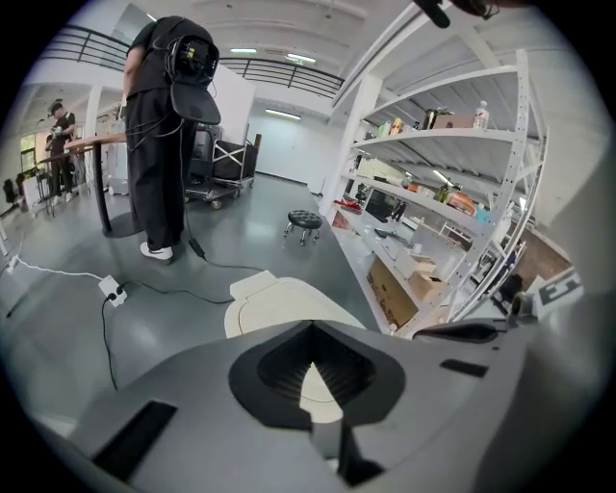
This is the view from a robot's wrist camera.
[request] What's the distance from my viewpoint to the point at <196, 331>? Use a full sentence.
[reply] The camera sees the point at <196, 331> at a depth of 453 mm.
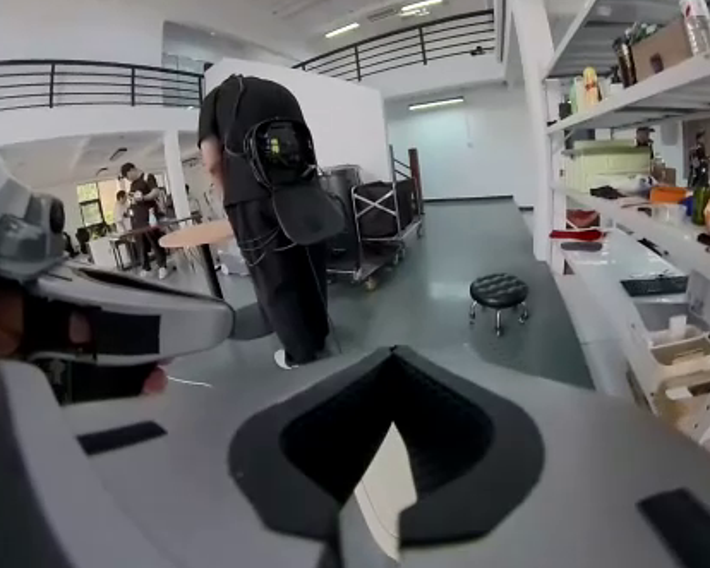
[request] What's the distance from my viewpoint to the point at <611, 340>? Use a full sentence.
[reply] The camera sees the point at <611, 340> at a depth of 1079 mm.
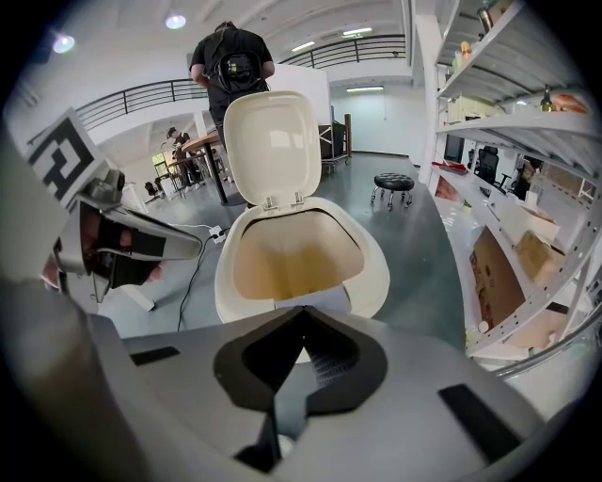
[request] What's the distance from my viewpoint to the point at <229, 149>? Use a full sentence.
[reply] The camera sees the point at <229, 149> at a depth of 234 mm.
